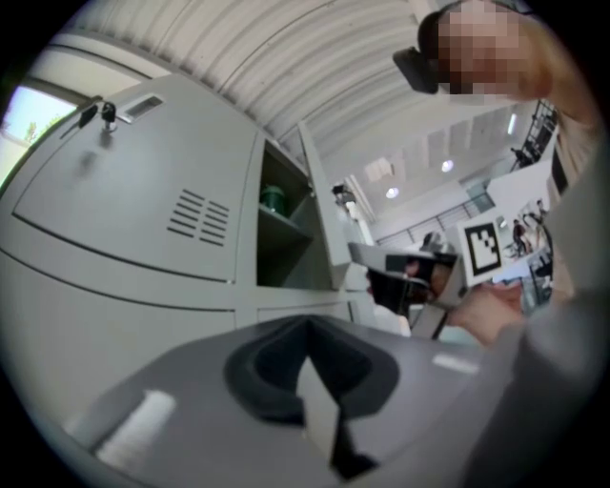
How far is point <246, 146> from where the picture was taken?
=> 27.2 centimeters
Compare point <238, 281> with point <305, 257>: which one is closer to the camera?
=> Point <238, 281>
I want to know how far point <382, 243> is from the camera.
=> 644.0 centimeters
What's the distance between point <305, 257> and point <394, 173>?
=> 563.3 centimeters
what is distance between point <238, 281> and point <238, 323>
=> 4.8 centimeters
